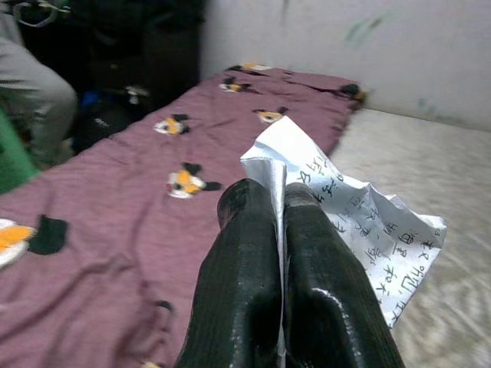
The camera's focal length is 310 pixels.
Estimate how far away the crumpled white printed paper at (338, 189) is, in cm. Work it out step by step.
Actual span ≈ 7.8 cm
Edges: (275, 122), (422, 280)
Span in the image = √((422 - 275)² + (280 - 122)²) = 216 px
Depth = focal length × actual span / span in the image = 310 × 7.8 / 216 = 11.2 cm
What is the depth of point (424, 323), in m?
0.484
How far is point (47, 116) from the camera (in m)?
1.066
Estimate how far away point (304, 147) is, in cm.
10.9
